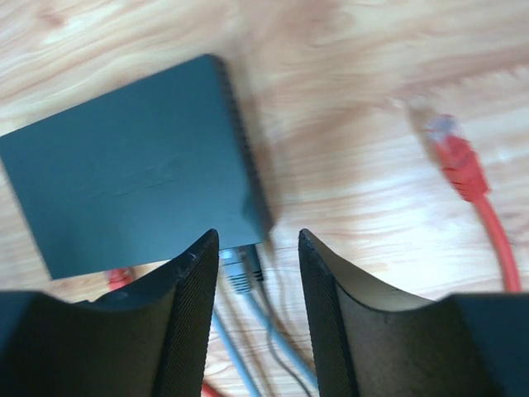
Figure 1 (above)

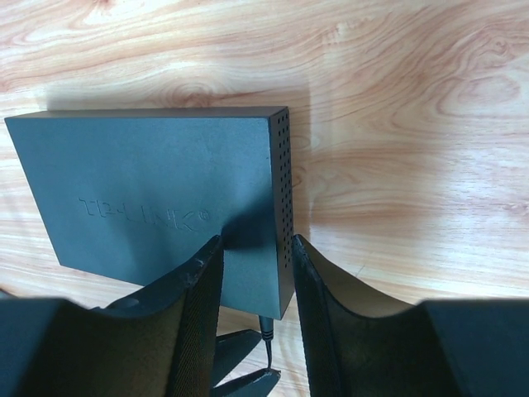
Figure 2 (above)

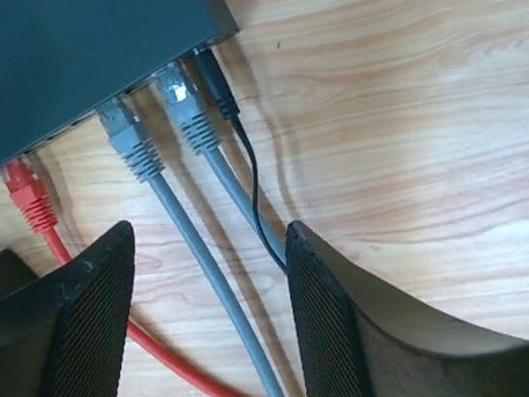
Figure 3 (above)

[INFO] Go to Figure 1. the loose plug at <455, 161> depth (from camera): 13.9 centimetres
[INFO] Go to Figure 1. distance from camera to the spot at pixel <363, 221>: 17.9 centimetres
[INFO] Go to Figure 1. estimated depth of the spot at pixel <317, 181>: 18.0 centimetres
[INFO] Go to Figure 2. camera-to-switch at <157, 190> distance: 15.3 centimetres
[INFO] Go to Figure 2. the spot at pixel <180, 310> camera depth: 6.7 centimetres
